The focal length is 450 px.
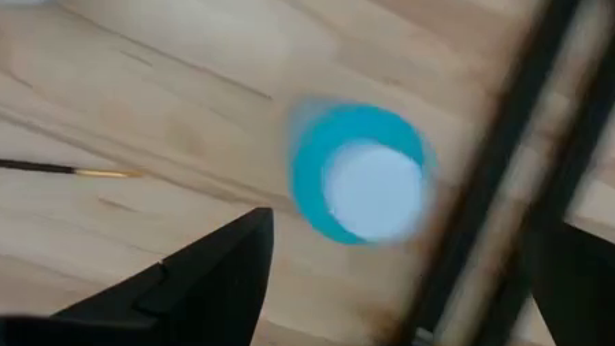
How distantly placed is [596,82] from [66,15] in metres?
0.330

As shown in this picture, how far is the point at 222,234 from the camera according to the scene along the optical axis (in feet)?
0.304

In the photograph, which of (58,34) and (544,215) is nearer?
(58,34)

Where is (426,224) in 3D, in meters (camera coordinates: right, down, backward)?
(0.081, 0.035, -0.298)

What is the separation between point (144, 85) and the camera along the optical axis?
27.3 centimetres

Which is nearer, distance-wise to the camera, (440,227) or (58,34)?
(58,34)

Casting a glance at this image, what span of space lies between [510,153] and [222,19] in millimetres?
200

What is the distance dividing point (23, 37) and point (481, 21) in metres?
0.273

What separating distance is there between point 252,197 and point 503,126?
16.9 cm

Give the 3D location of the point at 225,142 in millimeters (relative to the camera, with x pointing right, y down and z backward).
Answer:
(-50, -19, -281)

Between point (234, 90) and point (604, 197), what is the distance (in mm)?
268

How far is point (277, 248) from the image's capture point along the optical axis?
29.5cm

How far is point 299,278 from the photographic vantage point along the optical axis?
299 millimetres

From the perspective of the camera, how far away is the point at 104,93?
27.3 cm

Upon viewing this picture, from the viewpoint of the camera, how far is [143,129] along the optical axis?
0.277m

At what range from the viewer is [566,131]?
0.945ft

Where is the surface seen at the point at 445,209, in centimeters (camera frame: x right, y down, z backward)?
(9.4, 2.5, -29.7)

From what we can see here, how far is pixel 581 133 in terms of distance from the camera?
0.278 m

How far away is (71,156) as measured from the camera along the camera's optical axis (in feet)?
0.912

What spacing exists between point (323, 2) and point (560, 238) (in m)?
0.223

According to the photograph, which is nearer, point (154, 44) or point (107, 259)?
point (154, 44)
